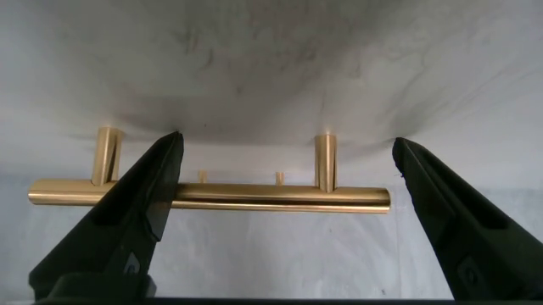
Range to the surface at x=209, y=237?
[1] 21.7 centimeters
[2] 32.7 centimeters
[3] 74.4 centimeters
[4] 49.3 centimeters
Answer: [4] 49.3 centimeters
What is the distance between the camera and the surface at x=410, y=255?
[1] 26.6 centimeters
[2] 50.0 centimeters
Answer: [2] 50.0 centimeters
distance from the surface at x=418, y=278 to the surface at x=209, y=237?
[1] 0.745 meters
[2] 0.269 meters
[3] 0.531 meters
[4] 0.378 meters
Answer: [4] 0.378 meters
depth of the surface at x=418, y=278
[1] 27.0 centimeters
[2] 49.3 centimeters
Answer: [2] 49.3 centimeters
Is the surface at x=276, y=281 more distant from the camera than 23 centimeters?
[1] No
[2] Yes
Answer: [2] Yes
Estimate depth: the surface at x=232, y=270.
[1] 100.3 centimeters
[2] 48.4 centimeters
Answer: [2] 48.4 centimeters
